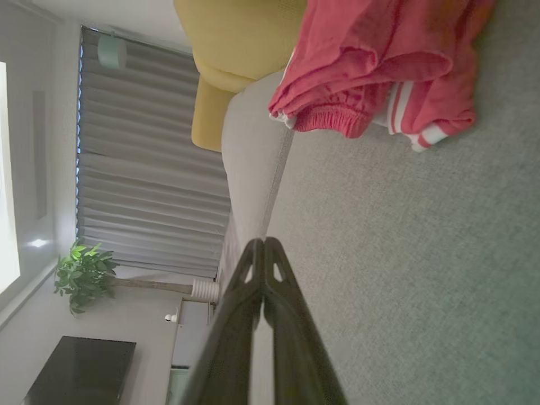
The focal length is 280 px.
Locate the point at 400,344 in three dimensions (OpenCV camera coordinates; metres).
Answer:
(0.072, 0.079, 0.148)

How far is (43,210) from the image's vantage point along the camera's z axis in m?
3.390

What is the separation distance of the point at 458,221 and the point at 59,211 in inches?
180.04

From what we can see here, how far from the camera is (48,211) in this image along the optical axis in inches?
138.51

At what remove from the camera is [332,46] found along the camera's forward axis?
144 millimetres

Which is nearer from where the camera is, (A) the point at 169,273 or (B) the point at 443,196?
(B) the point at 443,196

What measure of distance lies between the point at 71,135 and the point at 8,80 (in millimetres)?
946

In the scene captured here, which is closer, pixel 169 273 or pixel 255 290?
pixel 255 290

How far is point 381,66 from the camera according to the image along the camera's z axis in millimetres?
143

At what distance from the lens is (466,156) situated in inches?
5.36

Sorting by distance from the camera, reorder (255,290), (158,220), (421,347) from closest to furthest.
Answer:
1. (255,290)
2. (421,347)
3. (158,220)

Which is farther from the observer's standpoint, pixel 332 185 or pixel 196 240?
pixel 196 240

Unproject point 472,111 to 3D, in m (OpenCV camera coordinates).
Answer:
(0.094, -0.042, 0.132)

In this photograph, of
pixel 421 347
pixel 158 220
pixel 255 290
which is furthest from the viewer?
pixel 158 220

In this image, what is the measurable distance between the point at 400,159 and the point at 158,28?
282.9 centimetres

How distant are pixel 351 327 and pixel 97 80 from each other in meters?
4.091

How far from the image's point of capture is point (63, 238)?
12.283ft

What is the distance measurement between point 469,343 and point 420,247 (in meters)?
0.050

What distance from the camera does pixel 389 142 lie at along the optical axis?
0.189m

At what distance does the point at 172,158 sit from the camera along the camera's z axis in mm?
3719

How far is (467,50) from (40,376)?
3261 mm

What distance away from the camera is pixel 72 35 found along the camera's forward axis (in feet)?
10.204

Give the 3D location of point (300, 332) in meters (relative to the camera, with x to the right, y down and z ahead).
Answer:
(0.007, 0.029, 0.061)
